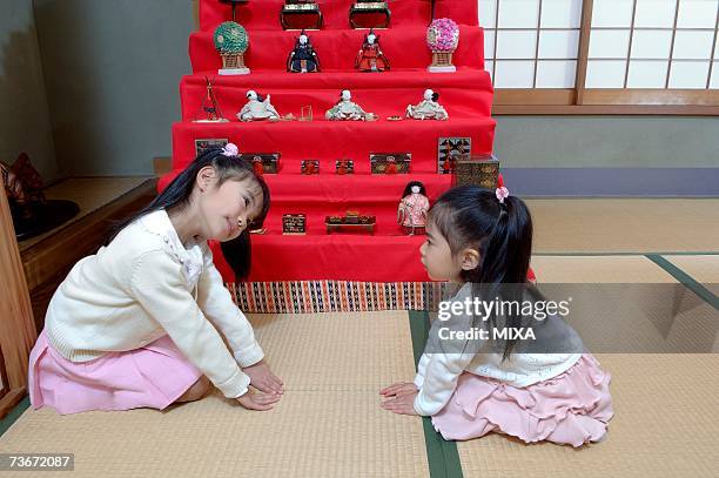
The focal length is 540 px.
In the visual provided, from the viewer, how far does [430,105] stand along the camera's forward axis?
2654 mm

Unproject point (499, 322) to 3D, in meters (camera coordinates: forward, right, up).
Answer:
(1.54, 0.40, -0.24)

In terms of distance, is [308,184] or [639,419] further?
[308,184]

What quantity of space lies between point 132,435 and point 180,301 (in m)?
0.43

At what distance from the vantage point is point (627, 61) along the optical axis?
4.32 m

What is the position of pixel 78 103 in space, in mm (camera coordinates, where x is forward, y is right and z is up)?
(4199, -2187, 1050)

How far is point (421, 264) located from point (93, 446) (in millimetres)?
1394

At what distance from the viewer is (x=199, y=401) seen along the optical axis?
178 cm

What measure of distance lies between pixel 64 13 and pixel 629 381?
4.36 m

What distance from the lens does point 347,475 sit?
4.77ft

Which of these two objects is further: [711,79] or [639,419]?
[711,79]

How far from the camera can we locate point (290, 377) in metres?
1.91

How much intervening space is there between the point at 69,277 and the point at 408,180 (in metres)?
1.45

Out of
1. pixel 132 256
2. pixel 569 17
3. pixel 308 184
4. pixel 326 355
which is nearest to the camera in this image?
pixel 132 256

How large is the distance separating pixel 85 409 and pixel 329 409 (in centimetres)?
78

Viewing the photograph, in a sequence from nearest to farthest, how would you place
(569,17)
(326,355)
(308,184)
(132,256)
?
(132,256) < (326,355) < (308,184) < (569,17)

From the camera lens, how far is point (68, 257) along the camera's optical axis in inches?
113

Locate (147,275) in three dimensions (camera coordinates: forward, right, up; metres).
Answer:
(1.56, -0.61, -0.11)

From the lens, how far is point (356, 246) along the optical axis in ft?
7.64

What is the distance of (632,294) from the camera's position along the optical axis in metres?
2.53

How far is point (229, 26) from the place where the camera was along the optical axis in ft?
9.11

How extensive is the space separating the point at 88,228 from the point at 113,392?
1.69 m

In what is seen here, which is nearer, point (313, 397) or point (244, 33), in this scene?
point (313, 397)
